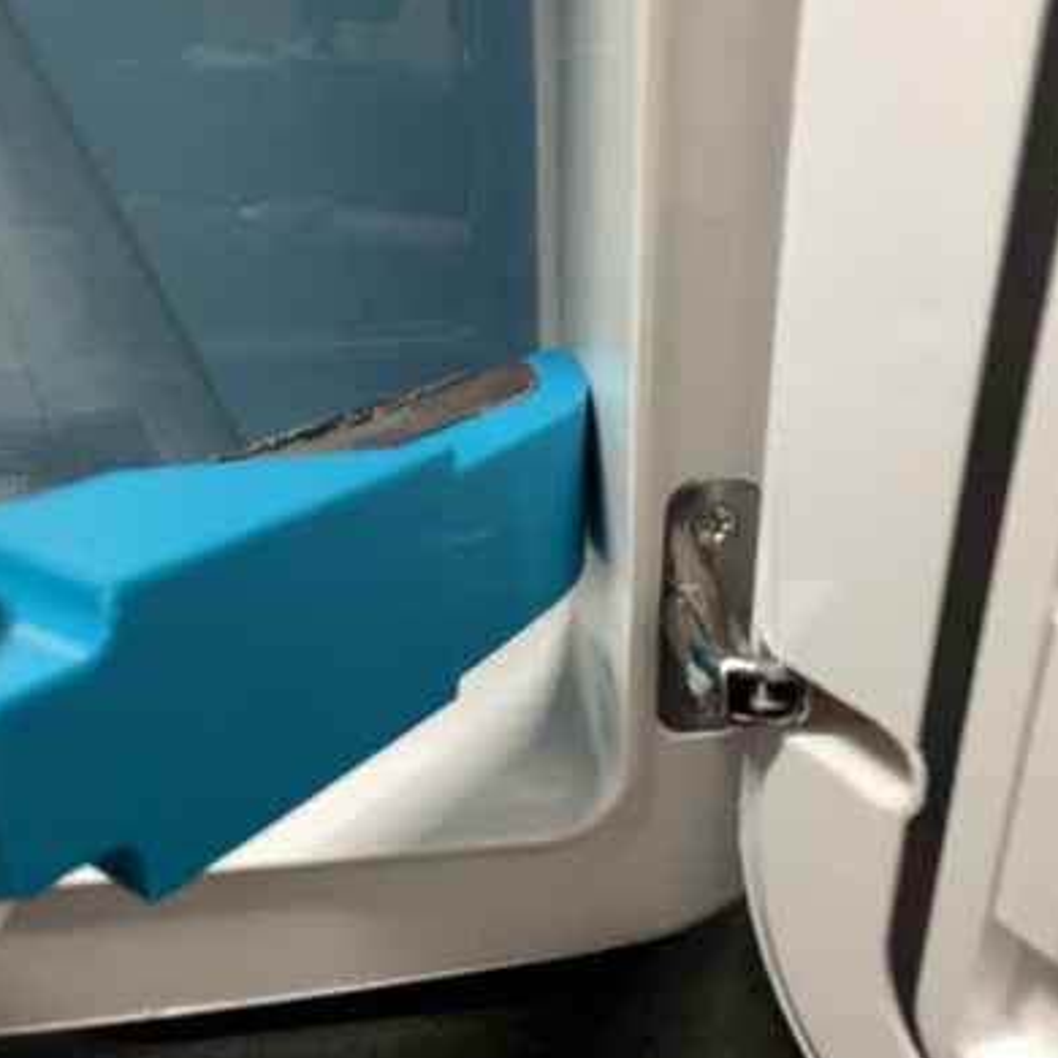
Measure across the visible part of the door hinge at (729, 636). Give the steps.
Real size: about 2.9 cm
Endpoints: (719, 482), (736, 729)
Apparent size = sqrt((736 - 719)^2 + (729 - 482)^2) = 248 px
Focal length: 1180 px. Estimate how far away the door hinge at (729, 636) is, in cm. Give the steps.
Distance = focal length * real size / apparent size = 1180 * 2.9 / 248 = 13.8 cm
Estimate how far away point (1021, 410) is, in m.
0.10
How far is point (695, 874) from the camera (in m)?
0.17
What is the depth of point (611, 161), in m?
0.14
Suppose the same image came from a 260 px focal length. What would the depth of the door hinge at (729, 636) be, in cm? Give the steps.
Distance = focal length * real size / apparent size = 260 * 2.9 / 248 = 3.0 cm
